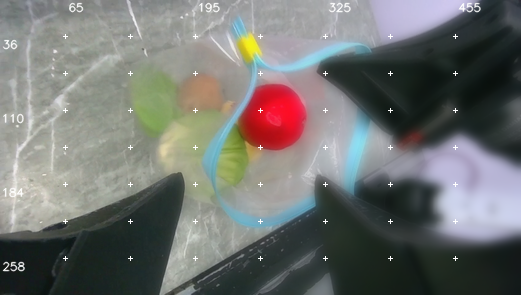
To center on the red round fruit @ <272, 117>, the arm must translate right.
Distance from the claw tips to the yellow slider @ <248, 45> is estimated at 11 cm.
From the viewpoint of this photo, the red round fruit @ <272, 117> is 26 cm away.
